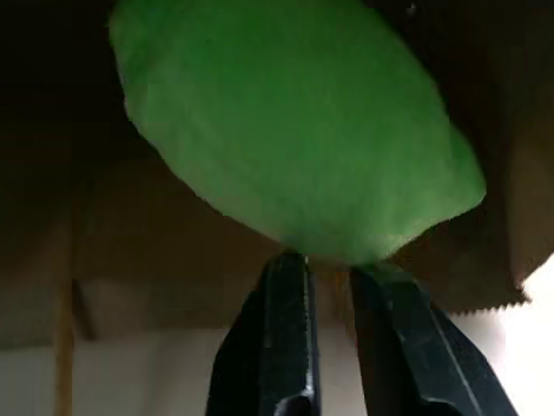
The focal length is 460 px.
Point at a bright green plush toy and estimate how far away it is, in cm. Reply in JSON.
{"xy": [288, 98], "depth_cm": 8.9}
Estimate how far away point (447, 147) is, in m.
0.098
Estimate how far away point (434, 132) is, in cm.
9.7
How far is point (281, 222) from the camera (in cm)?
9.0
